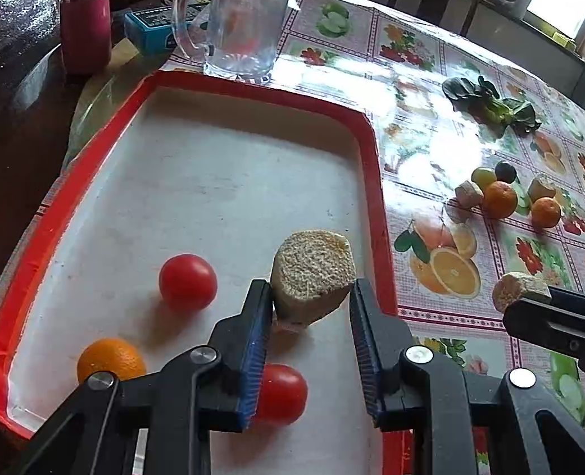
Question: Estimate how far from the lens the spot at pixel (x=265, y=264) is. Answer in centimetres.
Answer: 21.7

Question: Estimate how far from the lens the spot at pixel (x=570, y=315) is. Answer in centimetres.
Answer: 11.2

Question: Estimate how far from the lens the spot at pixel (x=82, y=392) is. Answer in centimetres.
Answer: 6.5

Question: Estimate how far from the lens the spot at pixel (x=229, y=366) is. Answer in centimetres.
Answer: 8.0

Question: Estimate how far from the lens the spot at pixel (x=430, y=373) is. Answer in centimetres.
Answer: 7.3

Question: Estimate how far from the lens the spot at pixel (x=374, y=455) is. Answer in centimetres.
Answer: 15.7

